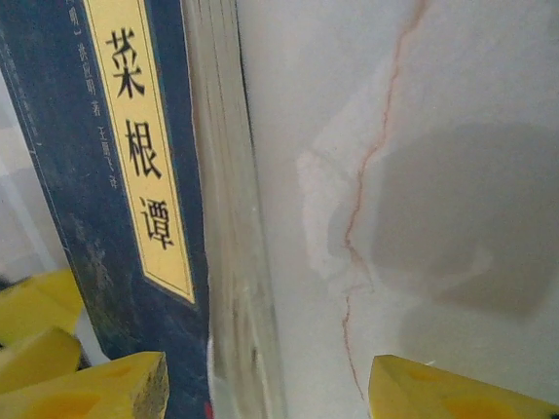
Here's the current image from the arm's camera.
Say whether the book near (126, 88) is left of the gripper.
Yes

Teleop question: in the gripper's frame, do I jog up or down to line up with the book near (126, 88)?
up

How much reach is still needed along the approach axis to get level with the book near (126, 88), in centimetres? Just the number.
4.4

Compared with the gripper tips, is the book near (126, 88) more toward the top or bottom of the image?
Top

